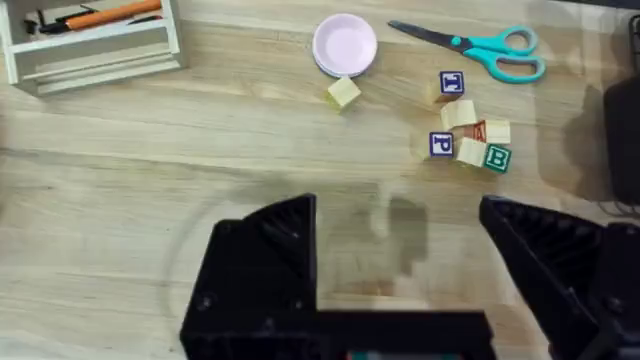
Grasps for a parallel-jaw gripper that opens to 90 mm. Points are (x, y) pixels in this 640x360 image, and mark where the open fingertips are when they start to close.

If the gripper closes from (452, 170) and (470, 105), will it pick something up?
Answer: Yes

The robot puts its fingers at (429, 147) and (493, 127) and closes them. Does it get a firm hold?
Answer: No

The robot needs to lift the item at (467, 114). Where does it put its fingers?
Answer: [[465, 178], [479, 116]]

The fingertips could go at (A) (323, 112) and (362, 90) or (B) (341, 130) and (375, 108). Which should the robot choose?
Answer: A

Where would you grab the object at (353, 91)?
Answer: [[318, 112], [363, 85]]

